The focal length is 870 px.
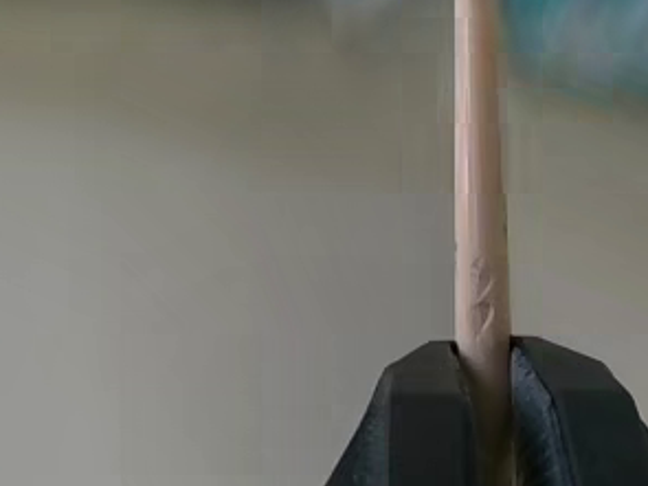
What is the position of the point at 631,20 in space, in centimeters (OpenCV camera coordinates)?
(7.9, -5.7, 22.2)

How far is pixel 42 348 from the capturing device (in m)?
0.194

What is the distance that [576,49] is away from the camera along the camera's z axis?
240 millimetres

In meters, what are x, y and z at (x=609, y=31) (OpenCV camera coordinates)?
(0.076, -0.056, 0.229)

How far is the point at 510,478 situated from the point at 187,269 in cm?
13.1

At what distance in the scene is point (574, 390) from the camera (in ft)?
0.243

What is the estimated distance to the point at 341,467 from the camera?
2.86 inches

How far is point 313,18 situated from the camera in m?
0.254

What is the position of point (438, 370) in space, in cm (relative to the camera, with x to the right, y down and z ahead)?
(1.1, 1.2, 8.2)

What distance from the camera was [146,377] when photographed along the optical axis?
0.191 metres

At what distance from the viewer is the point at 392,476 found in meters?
0.067

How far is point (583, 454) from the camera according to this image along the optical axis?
67 mm

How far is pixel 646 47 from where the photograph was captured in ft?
0.767
